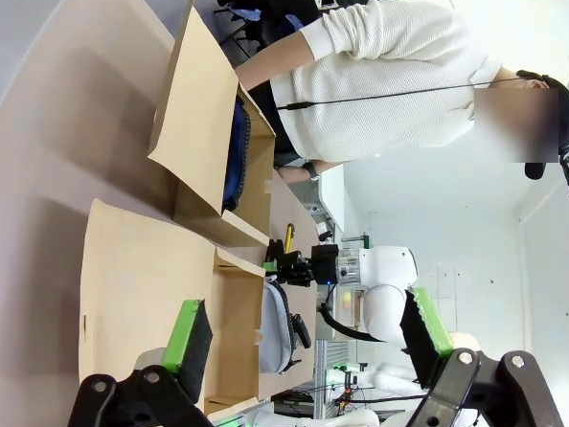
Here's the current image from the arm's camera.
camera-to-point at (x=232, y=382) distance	57.4 cm
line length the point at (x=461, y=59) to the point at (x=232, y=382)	87.1 cm
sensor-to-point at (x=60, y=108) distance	35.8 cm
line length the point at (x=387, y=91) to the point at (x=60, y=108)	71.3 cm
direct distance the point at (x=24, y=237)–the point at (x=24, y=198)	4.2 cm
